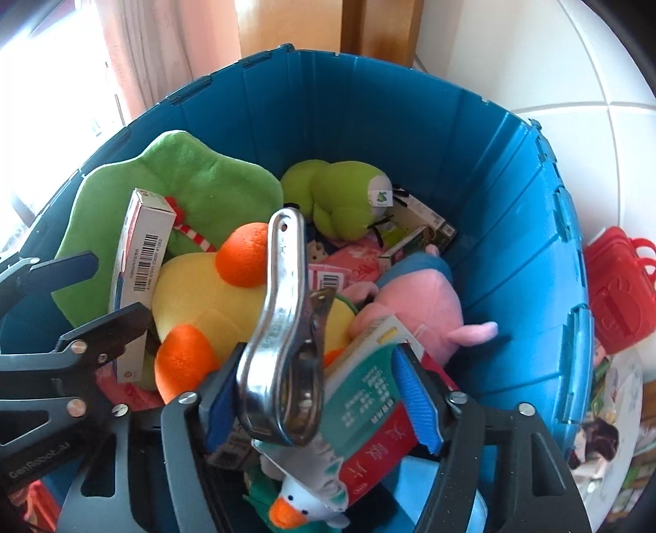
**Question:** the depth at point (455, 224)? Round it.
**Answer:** 37 cm

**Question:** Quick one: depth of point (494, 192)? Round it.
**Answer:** 26 cm

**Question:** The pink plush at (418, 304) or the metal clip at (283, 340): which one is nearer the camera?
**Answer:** The metal clip

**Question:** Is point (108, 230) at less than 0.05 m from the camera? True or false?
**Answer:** False

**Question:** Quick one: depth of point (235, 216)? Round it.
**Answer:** 16 cm

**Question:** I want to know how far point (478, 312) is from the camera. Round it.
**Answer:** 21 cm

